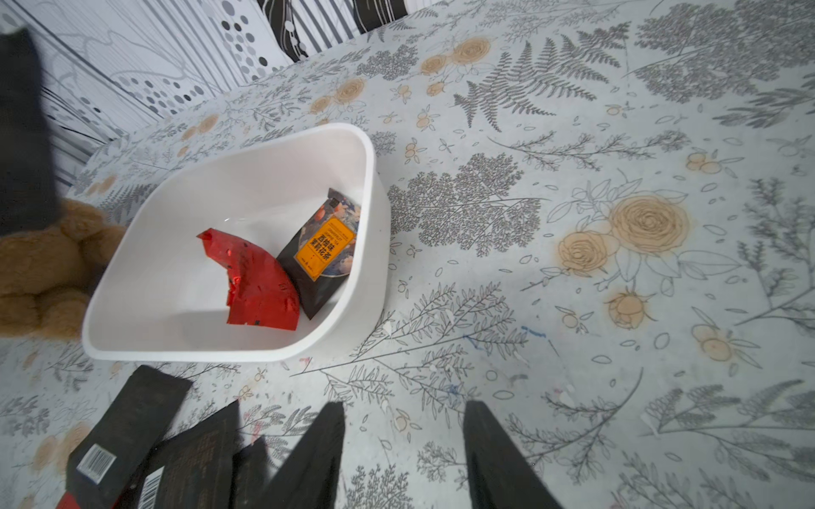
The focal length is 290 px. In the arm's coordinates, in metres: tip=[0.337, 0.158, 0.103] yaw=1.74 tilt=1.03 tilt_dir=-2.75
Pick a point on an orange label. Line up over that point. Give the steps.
Orange label: at (322, 251)
Going straight down, the gripper lands at: (457, 425)
Gap right in the image ≈ -0.100 m
Gap up in the image ≈ 0.120 m
Image right, in the arm's axes = (cos(yaw), sin(yaw)) = (cos(1.74), sin(1.74)) = (-0.168, 0.986)
Image up, in the arm's axes = (-sin(yaw), cos(yaw)) = (-0.986, -0.168)
Move = gap right × image right + gap up × image up = -0.100 × (-0.168, 0.986) + 0.120 × (-0.986, -0.168) = (-0.102, -0.119) m
New position = tip + move = (0.337, 0.158) + (-0.102, -0.119) = (0.235, 0.039) m
Distance to move = √((-0.102)² + (-0.119)²) = 0.157 m
Lined up already (within 0.02 m)? 0.157 ≥ 0.02, so no
